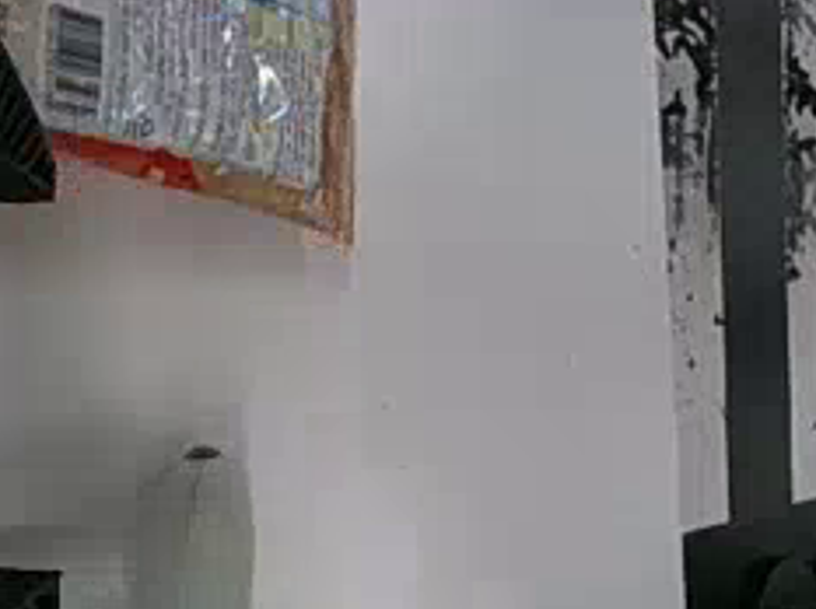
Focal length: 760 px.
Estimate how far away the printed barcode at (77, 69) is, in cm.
23.3
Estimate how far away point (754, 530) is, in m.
1.971
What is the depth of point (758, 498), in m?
1.978
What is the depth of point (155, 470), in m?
0.300
